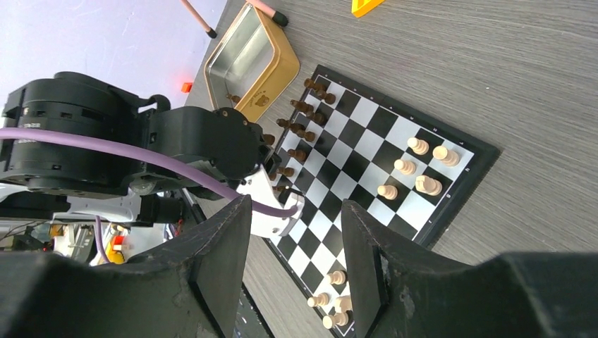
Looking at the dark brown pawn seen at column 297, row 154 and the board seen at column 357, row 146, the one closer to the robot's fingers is the board.
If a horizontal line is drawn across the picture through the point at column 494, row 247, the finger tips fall above it.
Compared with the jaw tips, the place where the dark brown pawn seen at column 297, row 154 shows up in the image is higher.
